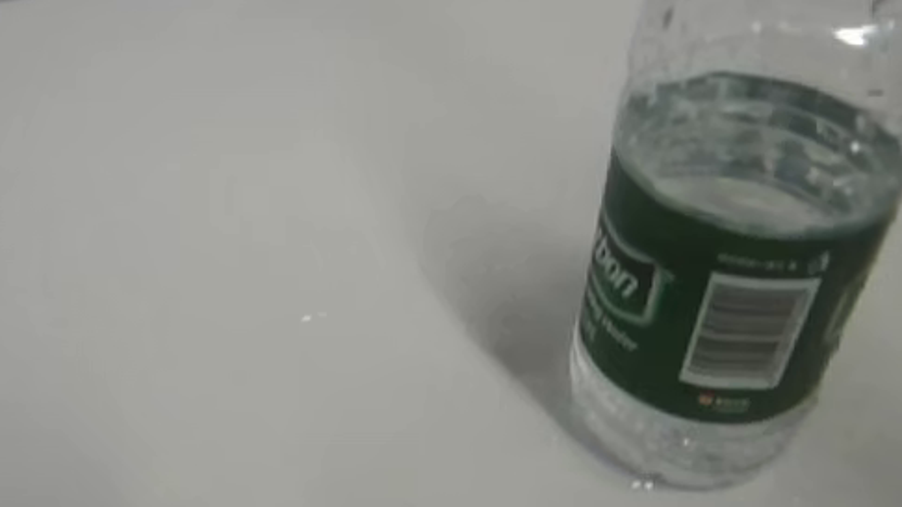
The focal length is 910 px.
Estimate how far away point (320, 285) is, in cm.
28.2
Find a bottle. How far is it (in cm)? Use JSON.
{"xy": [795, 62], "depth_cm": 16.6}
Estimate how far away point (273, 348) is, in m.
0.26
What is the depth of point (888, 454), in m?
0.23
